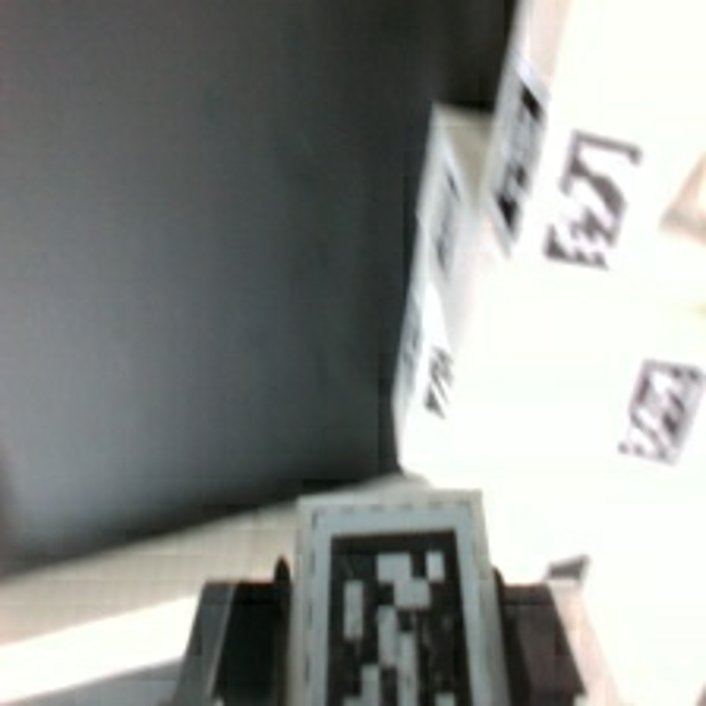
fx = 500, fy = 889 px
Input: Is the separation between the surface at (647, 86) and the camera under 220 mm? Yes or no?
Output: yes
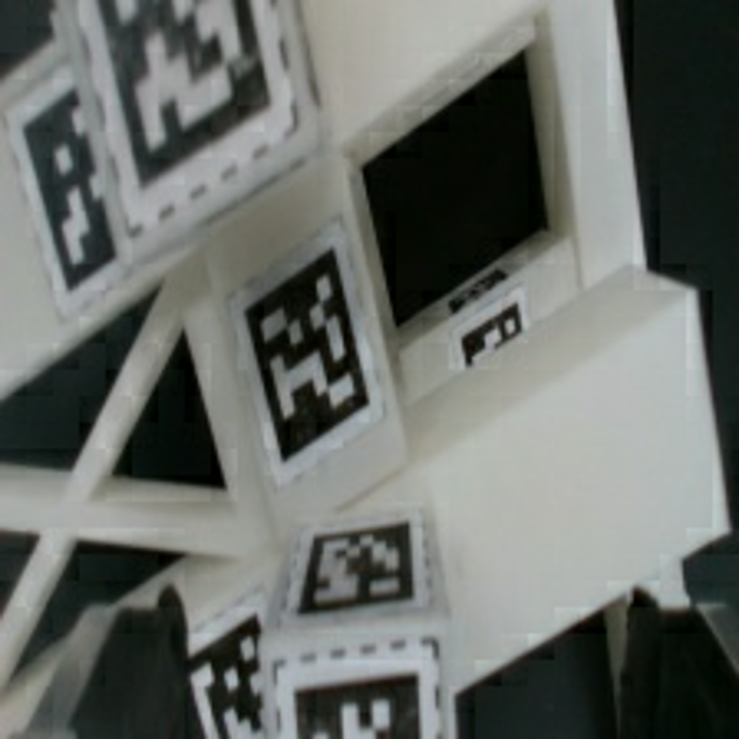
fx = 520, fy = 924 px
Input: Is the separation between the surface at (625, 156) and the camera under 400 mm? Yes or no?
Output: yes
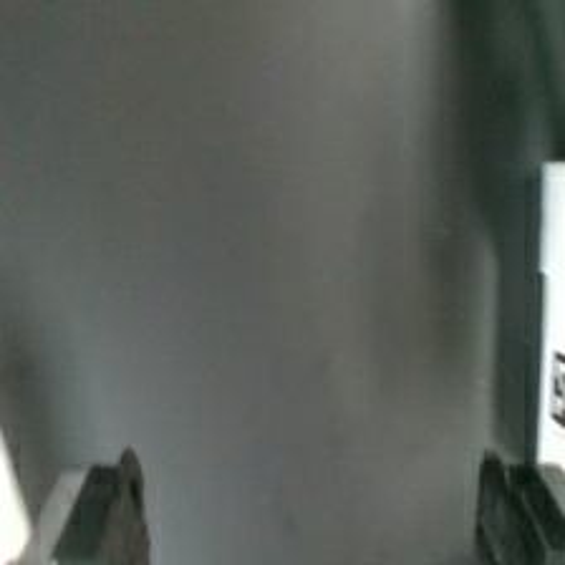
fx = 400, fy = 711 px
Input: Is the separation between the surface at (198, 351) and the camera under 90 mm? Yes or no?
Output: no
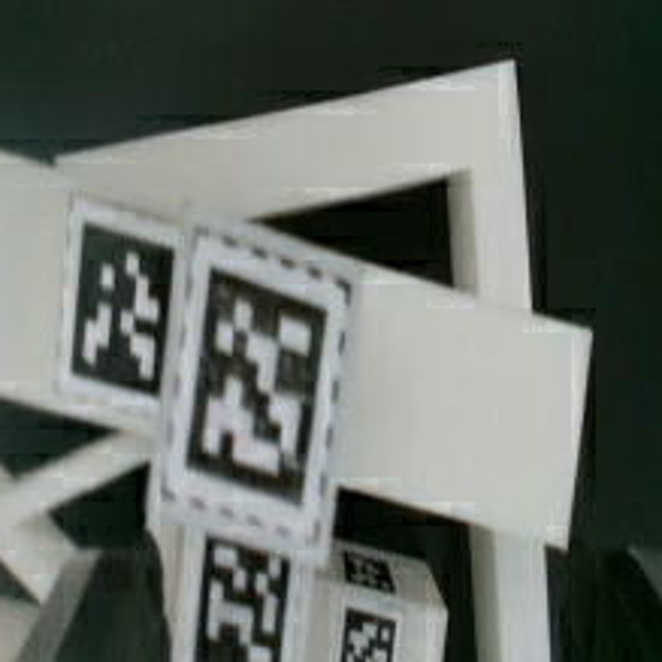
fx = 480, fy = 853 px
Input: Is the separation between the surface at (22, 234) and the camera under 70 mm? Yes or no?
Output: no
